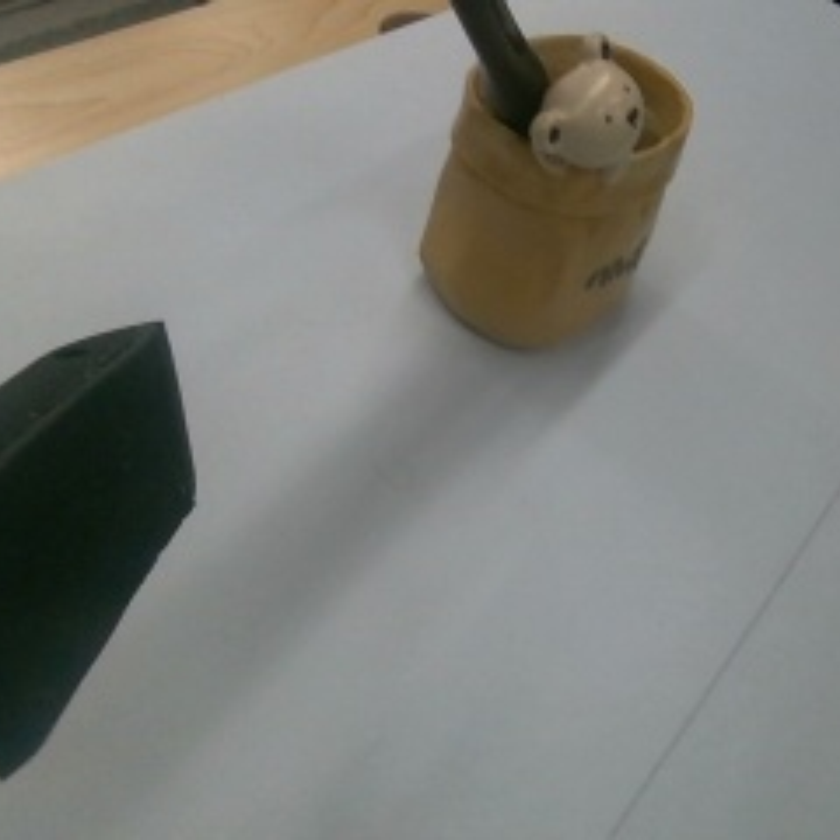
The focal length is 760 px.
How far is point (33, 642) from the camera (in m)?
0.062
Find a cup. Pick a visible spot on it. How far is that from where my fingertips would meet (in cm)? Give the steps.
Where the fingertips would meet: at (551, 387), depth ≈ 10.8 cm
Cup: at (537, 236), depth ≈ 23.3 cm
Forward = object depth - fingertip depth = 23.3 - 10.8 = 12.5 cm
Right of the fingertips ≈ 0.1 cm
Down from the fingertips ≈ -5.2 cm
Total distance = sqrt(forward^2 + right^2 + down^2) = sqrt(12.5^2 + 0.1^2 + (-5.2)^2) = 13.5 cm
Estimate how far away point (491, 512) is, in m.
0.234
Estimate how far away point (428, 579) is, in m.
0.218
